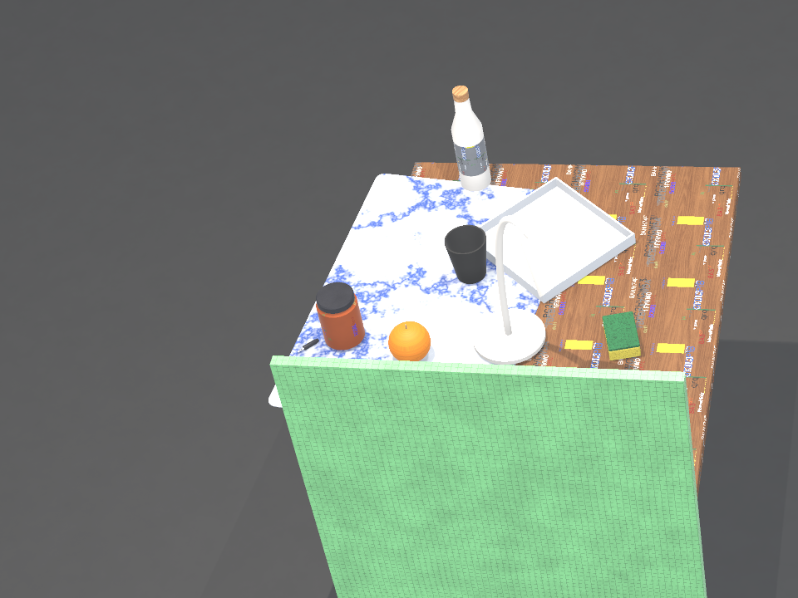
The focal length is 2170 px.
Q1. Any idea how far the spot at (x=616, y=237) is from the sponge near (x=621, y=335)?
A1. 0.9 feet

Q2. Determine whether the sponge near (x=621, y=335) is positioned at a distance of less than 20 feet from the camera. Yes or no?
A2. yes

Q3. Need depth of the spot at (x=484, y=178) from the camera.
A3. 13.8 feet

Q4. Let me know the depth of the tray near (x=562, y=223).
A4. 13.5 feet

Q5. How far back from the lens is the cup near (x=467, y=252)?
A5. 13.0 feet

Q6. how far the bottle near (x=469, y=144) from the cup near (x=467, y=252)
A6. 0.9 feet

